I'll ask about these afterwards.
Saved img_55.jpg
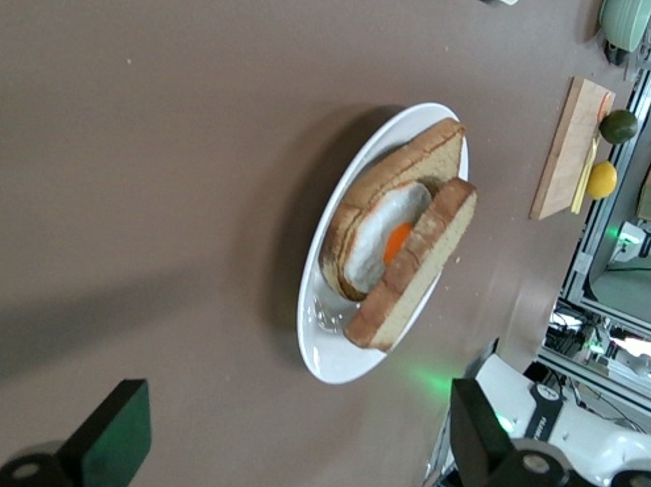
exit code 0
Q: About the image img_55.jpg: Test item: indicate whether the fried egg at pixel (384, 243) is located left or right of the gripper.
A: right
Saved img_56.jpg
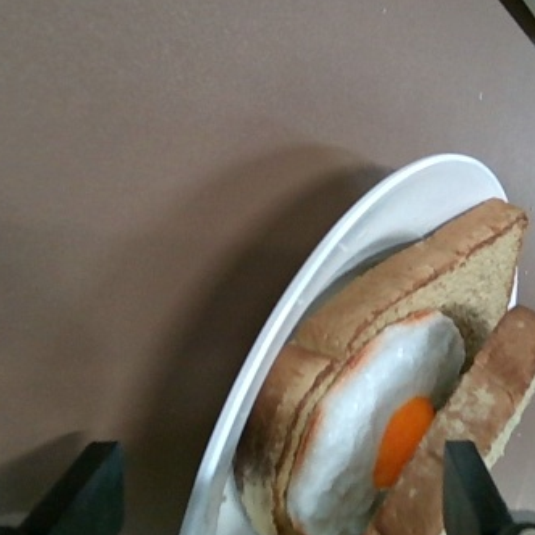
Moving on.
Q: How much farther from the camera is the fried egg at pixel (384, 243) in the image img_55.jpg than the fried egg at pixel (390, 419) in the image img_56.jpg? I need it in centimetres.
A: 15.2 centimetres
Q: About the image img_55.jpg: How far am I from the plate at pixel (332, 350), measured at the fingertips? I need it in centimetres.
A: 20.9 centimetres
